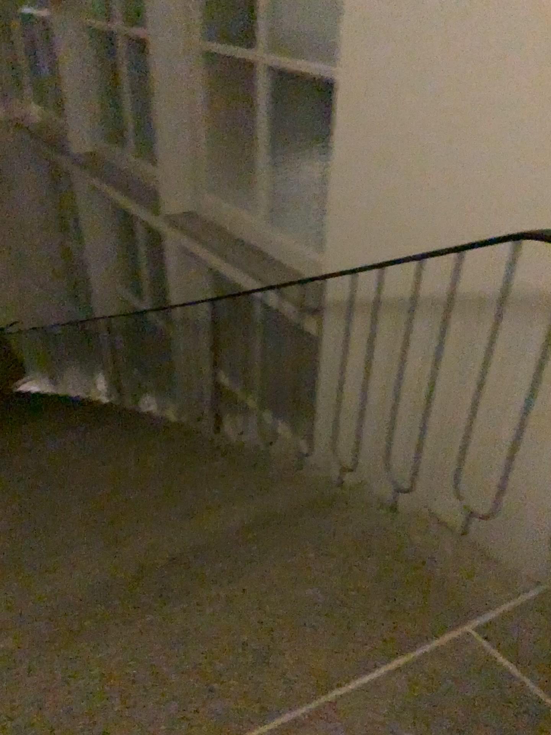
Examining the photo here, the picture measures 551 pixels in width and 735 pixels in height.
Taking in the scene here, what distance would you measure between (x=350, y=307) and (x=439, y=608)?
50.9 inches

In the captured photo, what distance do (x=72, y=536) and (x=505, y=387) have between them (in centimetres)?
169

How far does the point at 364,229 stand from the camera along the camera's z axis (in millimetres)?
2348

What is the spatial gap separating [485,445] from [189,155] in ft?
8.37

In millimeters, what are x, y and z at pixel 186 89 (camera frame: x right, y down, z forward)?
(-513, -1580, 3574)

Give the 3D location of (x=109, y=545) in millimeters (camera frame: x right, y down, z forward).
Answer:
(-576, 647, 2131)

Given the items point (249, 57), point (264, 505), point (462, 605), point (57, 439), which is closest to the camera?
point (462, 605)

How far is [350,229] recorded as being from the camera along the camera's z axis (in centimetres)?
242

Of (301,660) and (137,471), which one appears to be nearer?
(301,660)

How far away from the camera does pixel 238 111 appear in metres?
3.30

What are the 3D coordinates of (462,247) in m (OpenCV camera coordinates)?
(0.48, -0.29, 1.57)

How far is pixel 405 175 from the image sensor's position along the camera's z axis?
211 centimetres

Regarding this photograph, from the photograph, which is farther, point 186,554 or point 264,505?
point 264,505

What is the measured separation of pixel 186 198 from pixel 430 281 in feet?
6.93

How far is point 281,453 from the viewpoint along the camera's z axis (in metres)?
2.75

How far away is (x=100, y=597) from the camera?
68.9 inches

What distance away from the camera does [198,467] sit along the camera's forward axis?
115 inches

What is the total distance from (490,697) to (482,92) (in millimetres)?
1594

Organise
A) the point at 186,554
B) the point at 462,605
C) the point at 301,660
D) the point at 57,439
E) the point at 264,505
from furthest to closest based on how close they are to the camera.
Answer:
the point at 57,439 → the point at 264,505 → the point at 186,554 → the point at 462,605 → the point at 301,660

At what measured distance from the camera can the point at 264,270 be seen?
3.32 meters

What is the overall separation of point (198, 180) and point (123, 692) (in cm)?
308

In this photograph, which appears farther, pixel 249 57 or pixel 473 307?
pixel 249 57

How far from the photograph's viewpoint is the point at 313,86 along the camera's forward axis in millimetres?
2668
